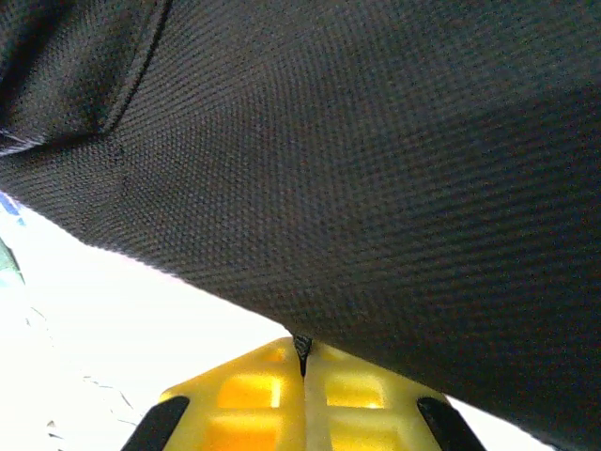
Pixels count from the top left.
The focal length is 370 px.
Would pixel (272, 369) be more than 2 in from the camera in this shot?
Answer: Yes.
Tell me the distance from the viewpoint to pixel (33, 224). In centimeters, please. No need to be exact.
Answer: 33 cm from the camera.
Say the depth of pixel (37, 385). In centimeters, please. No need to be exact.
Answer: Roughly 51 cm.
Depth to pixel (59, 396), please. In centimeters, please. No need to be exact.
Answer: Roughly 47 cm.
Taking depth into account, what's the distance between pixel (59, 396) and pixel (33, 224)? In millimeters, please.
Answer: approx 272 mm
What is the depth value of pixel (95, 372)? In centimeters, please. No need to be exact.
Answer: I'd estimate 38 cm.
